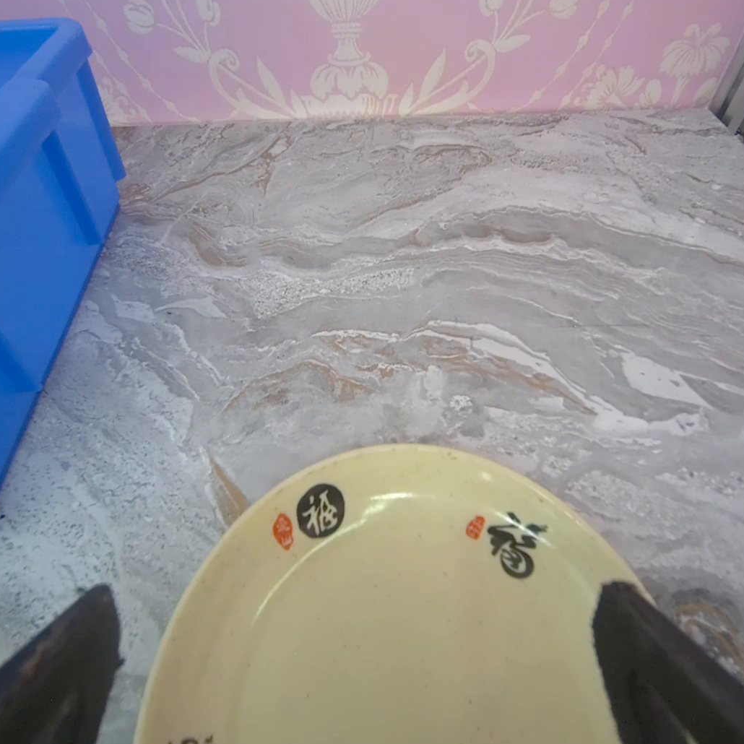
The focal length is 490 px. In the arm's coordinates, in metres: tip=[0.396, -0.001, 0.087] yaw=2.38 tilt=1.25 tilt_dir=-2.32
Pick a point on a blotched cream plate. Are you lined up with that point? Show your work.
Blotched cream plate: at (376, 641)
Spot straight below the gripper: (361, 701)
Error right in the image ≈ 0.006 m
Error up in the image ≈ 0.015 m
Image right, in the arm's axes = (cos(yaw), sin(yaw)) = (cos(2.38), sin(2.38)) = (-0.724, 0.690)
Image up, in the arm's axes = (-sin(yaw), cos(yaw)) = (-0.690, -0.724)
Move = error right * image right + error up * image up = 0.006 * (-0.724, 0.690) + 0.015 * (-0.690, -0.724) = (-0.015, -0.007) m
Target = tip + move = (0.396, -0.001) + (-0.015, -0.007) = (0.381, -0.008) m
Distance to move = sqrt((-0.015)^2 + (-0.007)^2) = 0.017 m
Lined up (within 0.02 m)? 0.017 < 0.02, so yes
